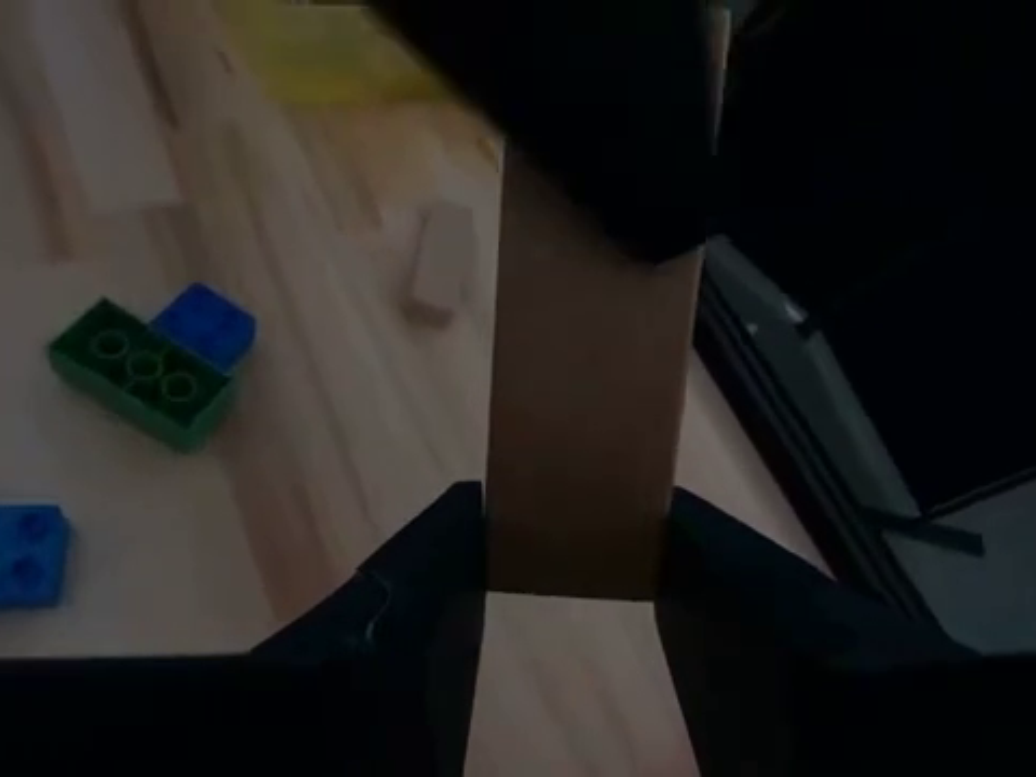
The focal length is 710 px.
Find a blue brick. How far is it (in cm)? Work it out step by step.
Position in the image: (203, 322)
Endpoints: (172, 302), (247, 349)
Apparent size = sqrt((247 - 172)^2 + (349 - 302)^2) = 89 px
Actual size: about 3.7 cm
Depth = focal length * actual size / apparent size = 710 * 3.7 / 89 = 29.5 cm
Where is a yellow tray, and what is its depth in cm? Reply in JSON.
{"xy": [322, 55], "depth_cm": 38.8}
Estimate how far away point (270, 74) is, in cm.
40.0
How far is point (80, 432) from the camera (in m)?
0.281
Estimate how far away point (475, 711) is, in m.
0.284
